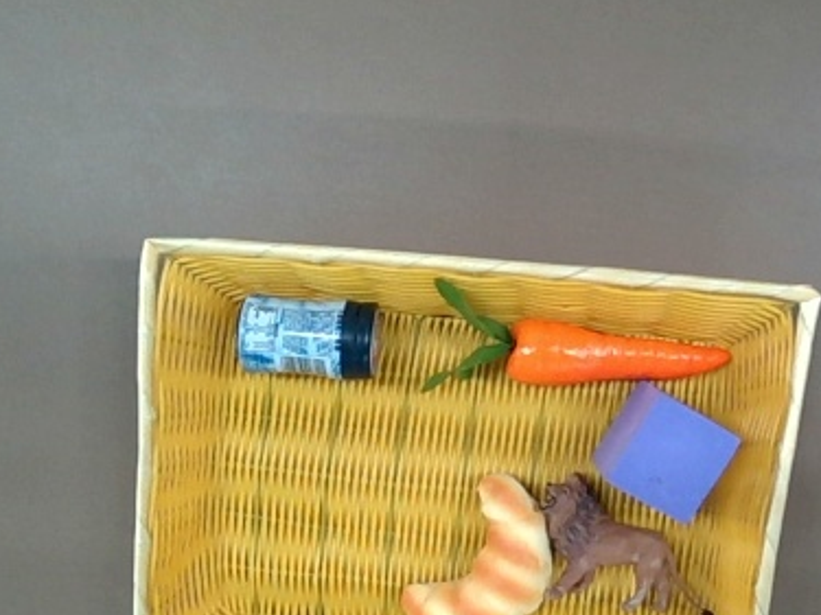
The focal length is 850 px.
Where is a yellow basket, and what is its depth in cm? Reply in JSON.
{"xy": [156, 537], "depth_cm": 51.4}
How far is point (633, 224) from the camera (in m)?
0.54
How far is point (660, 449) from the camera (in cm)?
50.1
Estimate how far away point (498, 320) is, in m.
0.54
